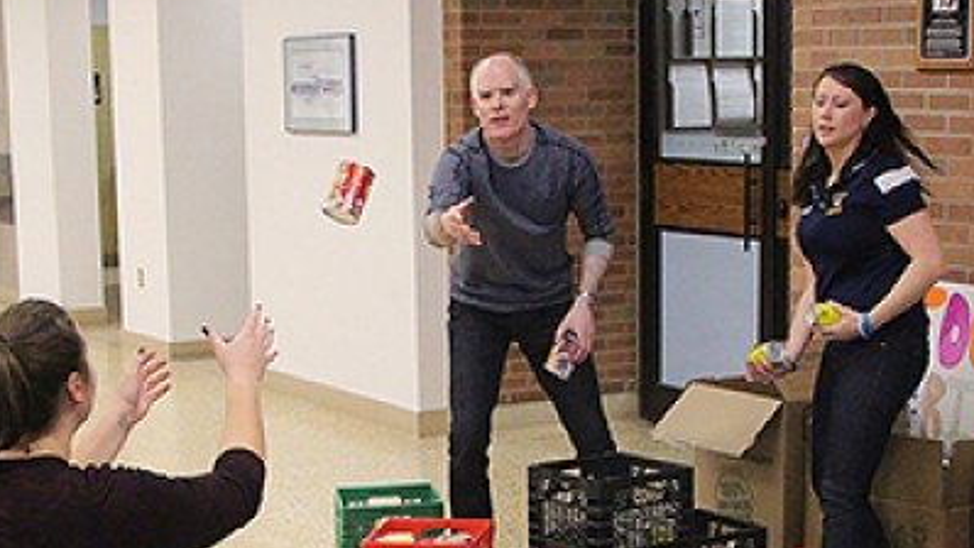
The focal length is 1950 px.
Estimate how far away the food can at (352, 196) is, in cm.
839.8
